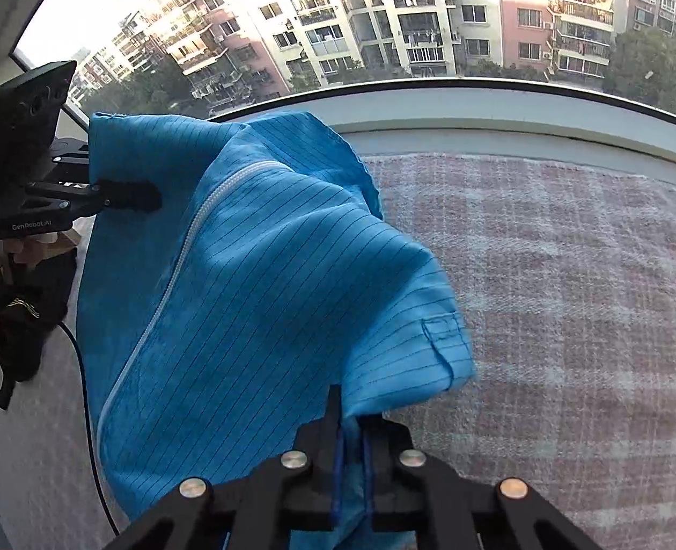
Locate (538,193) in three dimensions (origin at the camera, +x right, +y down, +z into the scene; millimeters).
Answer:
(160, -70, 226)

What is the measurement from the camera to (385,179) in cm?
27.7

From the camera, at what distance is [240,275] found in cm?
13.5

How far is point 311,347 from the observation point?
0.13 metres

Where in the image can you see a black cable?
(84,390)

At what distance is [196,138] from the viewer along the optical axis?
188 mm

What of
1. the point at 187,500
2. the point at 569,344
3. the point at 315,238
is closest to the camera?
the point at 187,500

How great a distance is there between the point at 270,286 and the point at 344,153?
0.10 meters

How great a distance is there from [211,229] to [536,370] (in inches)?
8.00

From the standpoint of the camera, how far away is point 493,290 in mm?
207

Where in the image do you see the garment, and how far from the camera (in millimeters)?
[256, 294], 134 millimeters

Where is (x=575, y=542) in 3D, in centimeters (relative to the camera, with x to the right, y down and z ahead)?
(4.8, 5.2, 3.6)

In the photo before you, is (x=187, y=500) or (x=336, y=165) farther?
(x=336, y=165)

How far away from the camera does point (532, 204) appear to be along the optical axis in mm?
224

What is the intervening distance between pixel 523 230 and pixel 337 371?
0.591ft

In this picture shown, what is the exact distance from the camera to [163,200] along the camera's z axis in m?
0.21

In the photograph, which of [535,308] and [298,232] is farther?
[535,308]

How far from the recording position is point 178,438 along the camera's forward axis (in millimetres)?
144

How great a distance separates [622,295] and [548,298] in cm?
6.4
